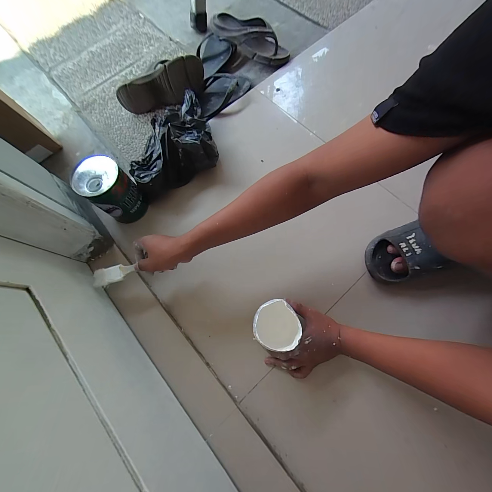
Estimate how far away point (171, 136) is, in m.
0.548
